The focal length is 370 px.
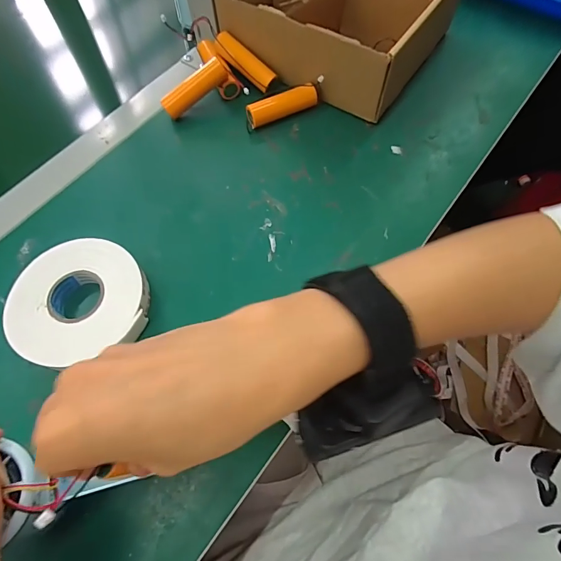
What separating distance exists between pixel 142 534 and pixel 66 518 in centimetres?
5.0

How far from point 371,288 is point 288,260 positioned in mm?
163

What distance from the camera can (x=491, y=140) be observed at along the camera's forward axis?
0.363 metres

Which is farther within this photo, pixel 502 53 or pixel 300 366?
pixel 502 53

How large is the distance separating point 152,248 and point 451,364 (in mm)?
628

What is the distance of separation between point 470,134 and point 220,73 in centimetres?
25.5

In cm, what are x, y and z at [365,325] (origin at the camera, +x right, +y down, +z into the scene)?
(3.5, 1.9, 15.3)

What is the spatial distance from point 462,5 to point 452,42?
2.58 inches

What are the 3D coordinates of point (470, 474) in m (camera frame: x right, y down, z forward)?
(0.156, 0.159, 0.304)

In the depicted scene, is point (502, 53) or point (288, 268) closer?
point (288, 268)

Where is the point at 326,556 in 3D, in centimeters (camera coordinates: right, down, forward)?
(4.2, 25.1, 33.7)

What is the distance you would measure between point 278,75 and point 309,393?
35.6 cm

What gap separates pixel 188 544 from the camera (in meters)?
0.234

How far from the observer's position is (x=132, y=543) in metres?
0.236

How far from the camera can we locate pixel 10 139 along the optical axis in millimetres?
1231

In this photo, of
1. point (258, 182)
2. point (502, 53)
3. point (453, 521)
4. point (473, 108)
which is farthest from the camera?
point (502, 53)

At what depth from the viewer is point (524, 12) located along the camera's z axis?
45.0 cm

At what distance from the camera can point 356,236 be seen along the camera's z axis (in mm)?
324

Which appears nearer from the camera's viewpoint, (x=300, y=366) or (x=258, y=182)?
(x=300, y=366)

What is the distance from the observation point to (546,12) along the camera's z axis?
0.444 m

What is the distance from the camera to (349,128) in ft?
1.235

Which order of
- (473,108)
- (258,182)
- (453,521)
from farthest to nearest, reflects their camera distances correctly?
(473,108), (258,182), (453,521)

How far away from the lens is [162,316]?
11.62 inches
